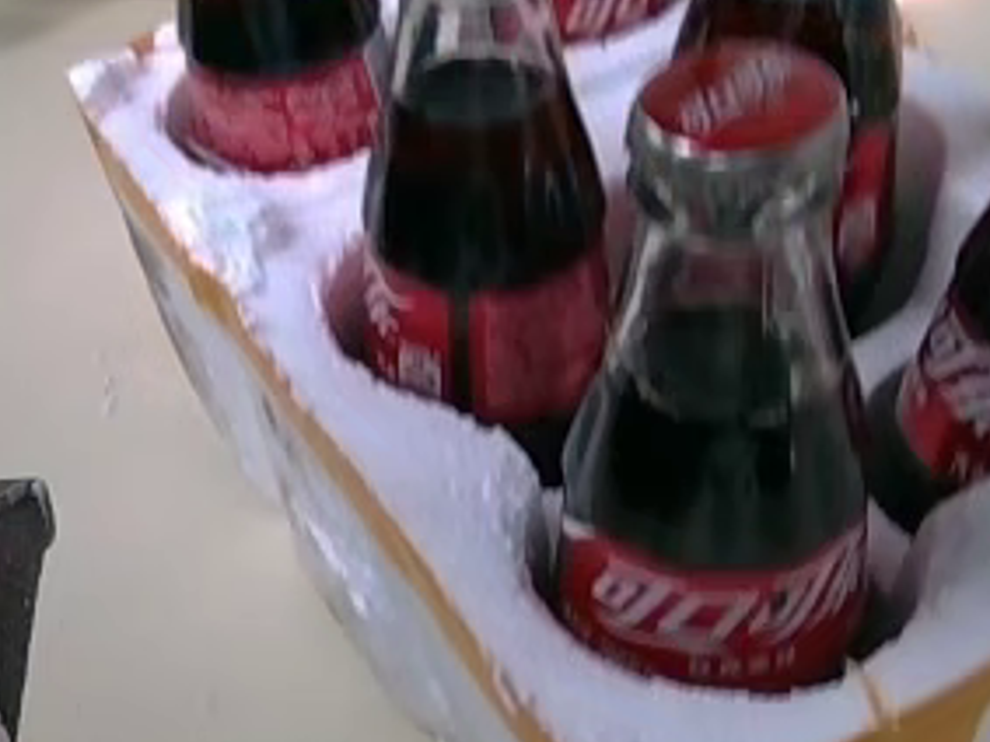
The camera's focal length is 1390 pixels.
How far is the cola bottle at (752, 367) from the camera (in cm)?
19.6
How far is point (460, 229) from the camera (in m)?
0.251
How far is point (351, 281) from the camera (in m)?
0.291
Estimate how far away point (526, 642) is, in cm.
21.9
